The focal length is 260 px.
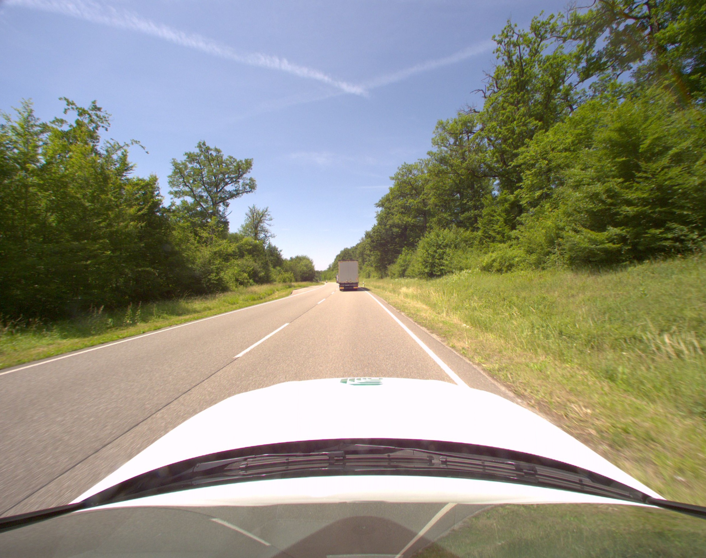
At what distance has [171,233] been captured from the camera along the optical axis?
74.5ft

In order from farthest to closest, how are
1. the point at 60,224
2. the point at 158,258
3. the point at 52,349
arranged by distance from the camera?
the point at 158,258 → the point at 60,224 → the point at 52,349

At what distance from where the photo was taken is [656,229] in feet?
27.7

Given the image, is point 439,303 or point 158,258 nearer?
point 439,303

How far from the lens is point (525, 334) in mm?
6411

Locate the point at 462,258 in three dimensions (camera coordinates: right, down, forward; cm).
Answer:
(920, -165, 2335)

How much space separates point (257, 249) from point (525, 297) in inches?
2964

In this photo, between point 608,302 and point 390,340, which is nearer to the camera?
point 390,340

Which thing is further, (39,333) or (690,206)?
(39,333)

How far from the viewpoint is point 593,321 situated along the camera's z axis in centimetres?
666

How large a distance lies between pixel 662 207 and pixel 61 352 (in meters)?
17.1

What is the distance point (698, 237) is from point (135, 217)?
2316cm

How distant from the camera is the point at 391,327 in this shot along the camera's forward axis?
328 inches

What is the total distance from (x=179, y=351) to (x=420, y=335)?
571 centimetres

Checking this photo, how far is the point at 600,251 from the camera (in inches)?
392

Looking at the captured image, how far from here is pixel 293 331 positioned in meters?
7.83

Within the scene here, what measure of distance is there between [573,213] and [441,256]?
14.4m

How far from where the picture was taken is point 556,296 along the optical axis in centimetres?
900

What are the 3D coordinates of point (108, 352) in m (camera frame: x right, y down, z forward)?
(-5.57, 1.67, 5.91)

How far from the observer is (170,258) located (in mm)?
19427

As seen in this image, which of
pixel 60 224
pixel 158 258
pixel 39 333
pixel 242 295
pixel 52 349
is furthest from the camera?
pixel 242 295

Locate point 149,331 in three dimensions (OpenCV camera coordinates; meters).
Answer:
(-6.75, 1.74, 8.57)

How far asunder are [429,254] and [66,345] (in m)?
26.4
